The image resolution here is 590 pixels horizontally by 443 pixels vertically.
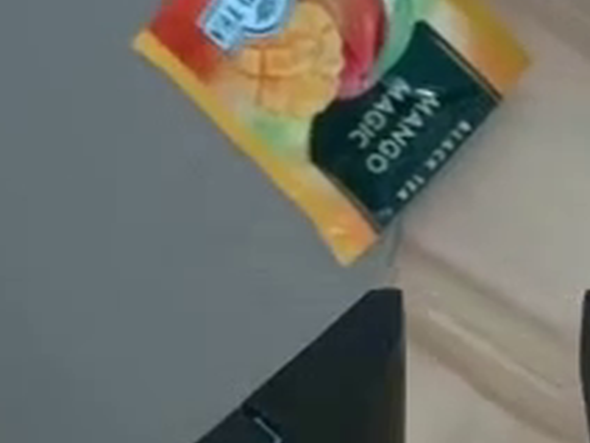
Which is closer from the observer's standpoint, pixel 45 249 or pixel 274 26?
pixel 274 26

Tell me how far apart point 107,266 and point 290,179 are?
63mm

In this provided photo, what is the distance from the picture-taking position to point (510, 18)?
0.615ft

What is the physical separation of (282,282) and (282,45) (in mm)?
59

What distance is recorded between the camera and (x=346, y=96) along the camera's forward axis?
202 millimetres

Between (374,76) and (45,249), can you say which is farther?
(45,249)

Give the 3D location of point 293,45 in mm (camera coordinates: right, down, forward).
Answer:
(0, -40, 205)

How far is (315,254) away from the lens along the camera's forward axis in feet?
0.73

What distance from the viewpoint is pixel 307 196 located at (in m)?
0.21

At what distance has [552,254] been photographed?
0.640ft

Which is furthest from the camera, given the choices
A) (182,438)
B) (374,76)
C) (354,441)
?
(182,438)

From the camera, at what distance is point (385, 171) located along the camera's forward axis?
0.664ft

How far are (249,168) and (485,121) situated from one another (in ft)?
0.20

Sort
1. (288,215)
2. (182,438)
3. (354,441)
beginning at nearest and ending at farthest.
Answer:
(354,441) → (288,215) → (182,438)

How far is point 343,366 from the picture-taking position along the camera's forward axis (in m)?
0.08

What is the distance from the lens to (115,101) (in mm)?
236

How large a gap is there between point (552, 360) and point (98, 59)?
134mm

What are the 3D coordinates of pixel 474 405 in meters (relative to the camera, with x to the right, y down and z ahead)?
(0.043, 0.043, 0.212)

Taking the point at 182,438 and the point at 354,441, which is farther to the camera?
the point at 182,438

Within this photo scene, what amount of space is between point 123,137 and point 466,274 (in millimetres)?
94

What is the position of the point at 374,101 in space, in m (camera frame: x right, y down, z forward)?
(0.018, -0.027, 0.199)

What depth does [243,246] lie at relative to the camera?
0.23 m

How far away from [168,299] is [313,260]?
4.4 cm
